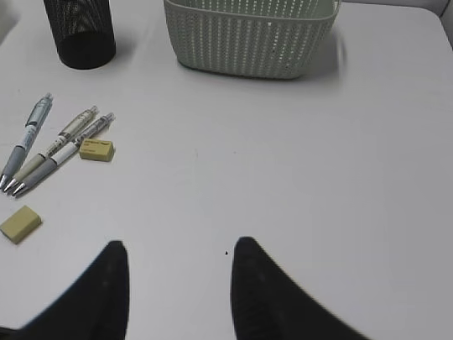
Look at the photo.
Give the straight-line distance between the pen holder at (80, 23) and the tool tip. I need it in inches. No need to be exact. Answer in a sentence.
=> That's about 17 inches.
Distance between end-effector fingertips and the eraser at (18, 227) in inches? No need to be exact. Answer in a sentence.
=> The fingertips are 11 inches from the eraser at (18, 227).
